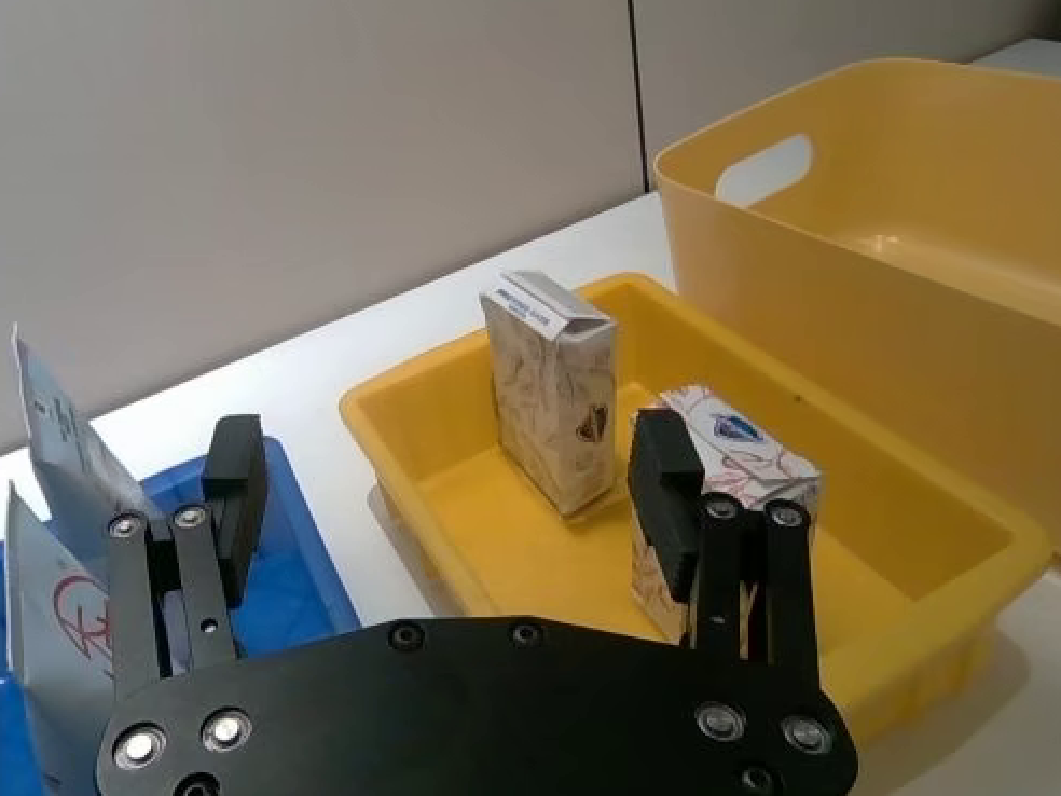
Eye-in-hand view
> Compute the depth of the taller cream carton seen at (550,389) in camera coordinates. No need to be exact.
About 15 in from the camera.
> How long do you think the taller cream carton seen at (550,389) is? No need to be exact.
Best guess, 5 in.
